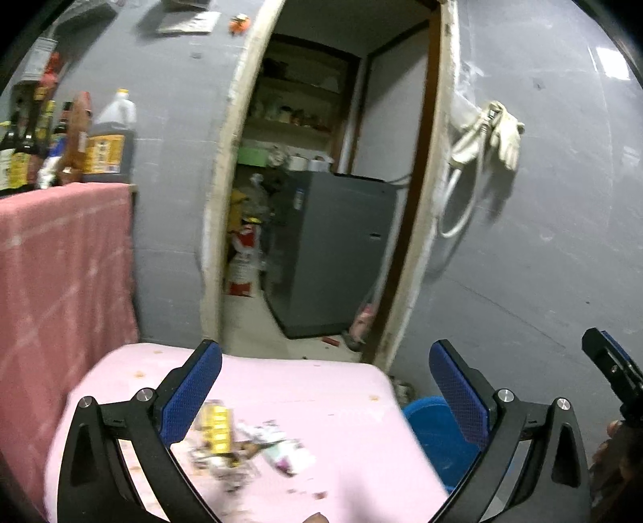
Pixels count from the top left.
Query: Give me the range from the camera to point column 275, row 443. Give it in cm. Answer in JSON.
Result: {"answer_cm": 21.4}
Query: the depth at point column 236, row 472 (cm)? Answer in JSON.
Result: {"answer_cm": 17.3}
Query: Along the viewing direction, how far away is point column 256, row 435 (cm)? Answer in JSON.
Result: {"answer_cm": 23.5}
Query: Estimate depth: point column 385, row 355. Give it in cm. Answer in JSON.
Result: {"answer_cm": 103.4}
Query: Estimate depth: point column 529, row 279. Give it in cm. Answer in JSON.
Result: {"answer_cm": 55.7}
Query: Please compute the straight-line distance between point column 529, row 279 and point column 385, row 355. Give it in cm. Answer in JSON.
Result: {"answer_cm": 69.0}
